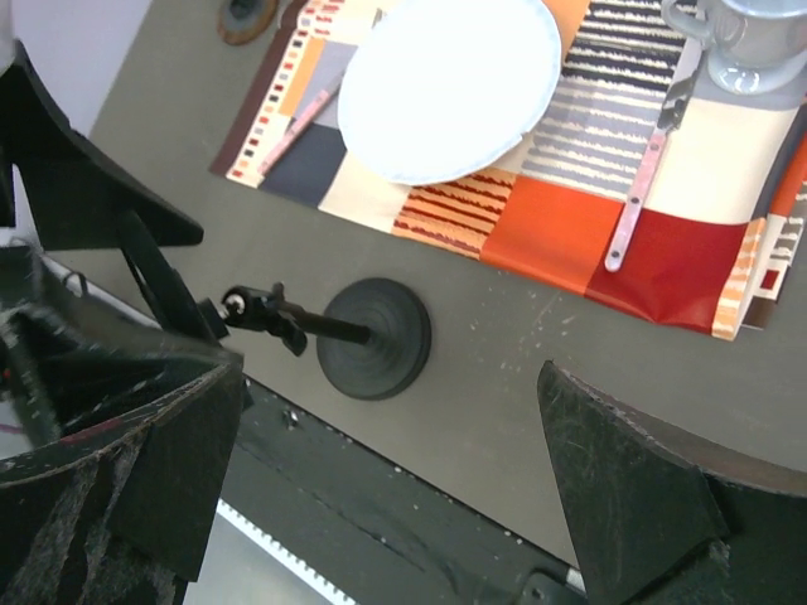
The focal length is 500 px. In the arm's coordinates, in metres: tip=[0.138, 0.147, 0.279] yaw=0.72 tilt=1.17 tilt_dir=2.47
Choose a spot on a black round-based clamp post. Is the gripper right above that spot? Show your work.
Black round-based clamp post: pixel (373, 328)
Where the gripper would land: (528, 415)
Offset right in the image ≈ -0.131 m
Offset up in the image ≈ 0.079 m
Image right, in the arm's axes = (cos(yaw), sin(yaw)) = (cos(0.72), sin(0.72)) = (0.752, 0.659)
Image up, in the arm's axes = (-sin(yaw), cos(yaw)) = (-0.659, 0.752)
Move = offset right · image right + offset up · image up = -0.131 · (0.752, 0.659) + 0.079 · (-0.659, 0.752) = (-0.151, -0.027) m
Goal = tip + move = (0.138, 0.147) + (-0.151, -0.027) = (-0.013, 0.120) m
Distance to move = √((-0.151)² + (-0.027)²) = 0.153 m
Lined up (within 0.02 m)? 0.153 ≥ 0.02, so no
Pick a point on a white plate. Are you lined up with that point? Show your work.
White plate: pixel (452, 78)
Where the gripper would land: (528, 415)
Offset right in the image ≈ -0.048 m
Offset up in the image ≈ 0.311 m
Image right, in the arm's axes = (cos(yaw), sin(yaw)) = (cos(0.72), sin(0.72)) = (0.752, 0.659)
Image up, in the arm's axes = (-sin(yaw), cos(yaw)) = (-0.659, 0.752)
Move = offset right · image right + offset up · image up = -0.048 · (0.752, 0.659) + 0.311 · (-0.659, 0.752) = (-0.241, 0.202) m
Goal = tip + move = (0.138, 0.147) + (-0.241, 0.202) = (-0.103, 0.349) m
Distance to move = √((-0.241)² + 0.202²) = 0.314 m
Lined up (within 0.02 m)? 0.314 ≥ 0.02, so no
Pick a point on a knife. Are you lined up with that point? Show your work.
Knife: pixel (682, 88)
Where the gripper would land: (528, 415)
Offset right in the image ≈ 0.141 m
Offset up in the image ≈ 0.253 m
Image right, in the arm's axes = (cos(yaw), sin(yaw)) = (cos(0.72), sin(0.72)) = (0.752, 0.659)
Image up, in the arm's axes = (-sin(yaw), cos(yaw)) = (-0.659, 0.752)
Move = offset right · image right + offset up · image up = 0.141 · (0.752, 0.659) + 0.253 · (-0.659, 0.752) = (-0.061, 0.283) m
Goal = tip + move = (0.138, 0.147) + (-0.061, 0.283) = (0.077, 0.430) m
Distance to move = √((-0.061)² + 0.283²) = 0.289 m
Lined up (within 0.02 m)? 0.289 ≥ 0.02, so no
